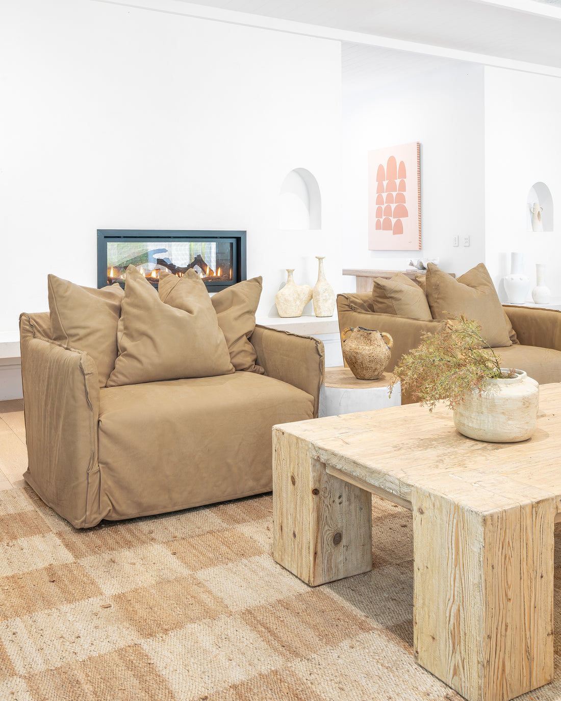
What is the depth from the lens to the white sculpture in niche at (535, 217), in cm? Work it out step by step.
Edge pixels: (535, 202), (539, 232)
Physical span across the line of sight ≈ 31.6 cm
Span in the image = √((539 - 535)² + (232 - 202)²) = 30 px
Focal length ≈ 680 px
Distance = focal length × physical span / span in the image = 680 × 31.6 / 30 = 716.3 cm
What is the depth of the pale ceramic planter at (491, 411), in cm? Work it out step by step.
Edge pixels: (453, 410), (537, 410)
Physical span across the line of sight ≈ 22.9 cm
Span in the image = 537 - 453 = 84 px
Distance = focal length × physical span / span in the image = 680 × 22.9 / 84 = 185.4 cm
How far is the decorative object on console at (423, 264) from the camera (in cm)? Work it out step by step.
Edge pixels: (408, 264), (438, 263)
Physical span across the line of sight ≈ 30.4 cm
Span in the image = √((438 - 408)² + (264 - 263)²) = 30 px
Distance = focal length × physical span / span in the image = 680 × 30.4 / 30 = 689.1 cm
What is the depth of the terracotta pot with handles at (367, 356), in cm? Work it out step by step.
Edge pixels: (362, 327), (362, 379)
Physical span across the line of sight ≈ 22.9 cm
Span in the image = 379 - 327 = 52 px
Distance = focal length × physical span / span in the image = 680 × 22.9 / 52 = 299.5 cm
